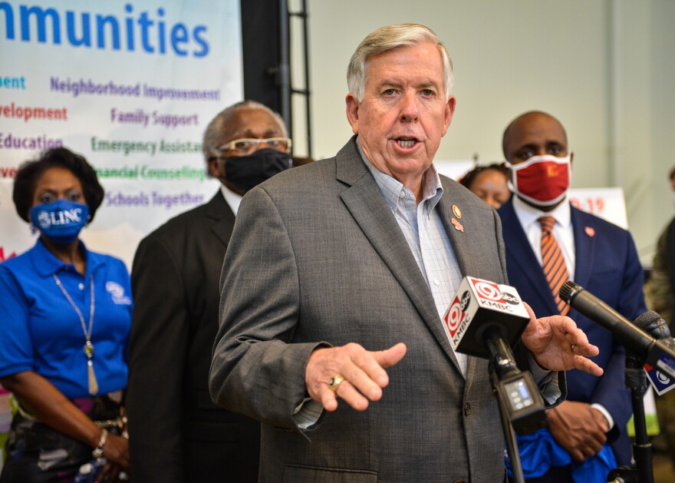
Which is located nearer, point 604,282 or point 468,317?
point 468,317

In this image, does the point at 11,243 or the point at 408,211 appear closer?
the point at 408,211

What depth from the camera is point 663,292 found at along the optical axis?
509cm

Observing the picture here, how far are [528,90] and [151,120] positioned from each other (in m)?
4.73

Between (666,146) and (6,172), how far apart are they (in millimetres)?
7163

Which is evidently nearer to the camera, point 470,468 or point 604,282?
point 470,468

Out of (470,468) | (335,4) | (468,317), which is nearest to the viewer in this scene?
(468,317)

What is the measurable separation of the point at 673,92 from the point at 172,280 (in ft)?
24.3

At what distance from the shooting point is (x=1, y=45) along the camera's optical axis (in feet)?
12.2

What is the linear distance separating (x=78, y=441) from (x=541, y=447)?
6.21 feet

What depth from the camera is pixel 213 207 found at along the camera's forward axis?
303 centimetres

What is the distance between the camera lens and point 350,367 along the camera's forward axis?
1.39m

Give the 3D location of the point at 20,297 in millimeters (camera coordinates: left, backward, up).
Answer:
(1412, -3320, -249)

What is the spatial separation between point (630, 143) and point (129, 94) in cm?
610

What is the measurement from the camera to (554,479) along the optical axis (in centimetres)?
287

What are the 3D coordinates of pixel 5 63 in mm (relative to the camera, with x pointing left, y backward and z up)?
(1670, -3756, 896)

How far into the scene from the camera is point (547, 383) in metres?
2.00

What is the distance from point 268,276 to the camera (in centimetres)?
177

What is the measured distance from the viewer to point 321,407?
1574mm

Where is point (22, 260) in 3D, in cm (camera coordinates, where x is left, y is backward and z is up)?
(146, -345, -9)

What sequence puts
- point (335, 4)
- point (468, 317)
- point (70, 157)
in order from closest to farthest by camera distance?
1. point (468, 317)
2. point (70, 157)
3. point (335, 4)

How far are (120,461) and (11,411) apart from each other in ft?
2.89

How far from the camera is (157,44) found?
420 centimetres
